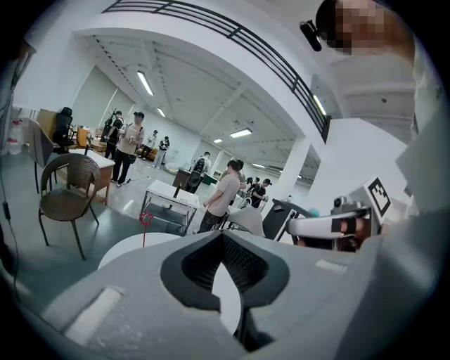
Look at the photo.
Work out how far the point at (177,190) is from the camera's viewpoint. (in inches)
49.3 inches
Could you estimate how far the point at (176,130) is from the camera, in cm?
489.8 centimetres
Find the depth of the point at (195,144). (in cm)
532.1 centimetres
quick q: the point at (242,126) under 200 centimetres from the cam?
nope
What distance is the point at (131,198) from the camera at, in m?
1.803 metres
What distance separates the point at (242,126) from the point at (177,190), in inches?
121.6 inches
